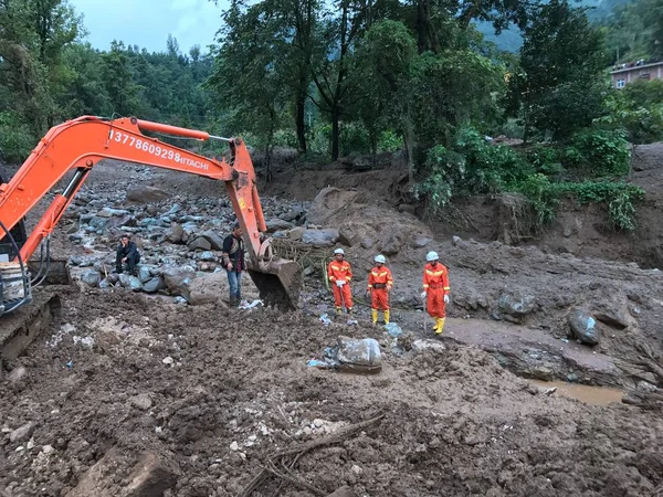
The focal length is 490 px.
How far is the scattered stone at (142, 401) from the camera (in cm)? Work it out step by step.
Opposite edges: (130, 402), (152, 402)
Actual span ≈ 19.3 cm
Span in the image = 152 - 130 = 22 px
Distance from the camera = focal length * actual span / span in the image = 490 * 19.3 / 22 = 429.9 cm
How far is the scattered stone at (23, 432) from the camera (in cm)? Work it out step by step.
Opposite edges: (9, 439), (35, 425)
Actual span ≈ 23.6 cm
Span in the image = sqrt((35 - 9)^2 + (439 - 425)^2) = 30 px
Distance from the camera = focal length * actual span / span in the image = 490 * 23.6 / 30 = 385.5 cm
